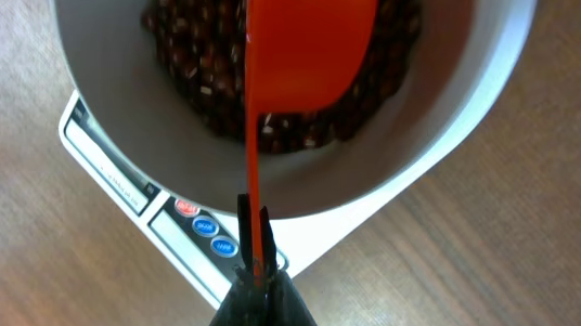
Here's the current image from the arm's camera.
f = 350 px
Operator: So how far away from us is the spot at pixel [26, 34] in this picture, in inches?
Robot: Estimated at 8.1 inches.
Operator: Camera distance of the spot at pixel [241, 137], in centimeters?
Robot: I'd say 13.5 centimeters.
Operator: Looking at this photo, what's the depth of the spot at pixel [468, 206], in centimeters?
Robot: I'd estimate 17.0 centimeters.
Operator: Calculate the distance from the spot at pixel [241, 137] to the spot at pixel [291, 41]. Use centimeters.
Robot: About 4.5 centimeters.
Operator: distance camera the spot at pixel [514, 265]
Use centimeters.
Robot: Approximately 17.1 centimeters.
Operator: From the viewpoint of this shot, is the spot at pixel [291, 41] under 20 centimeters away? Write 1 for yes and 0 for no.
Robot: 1
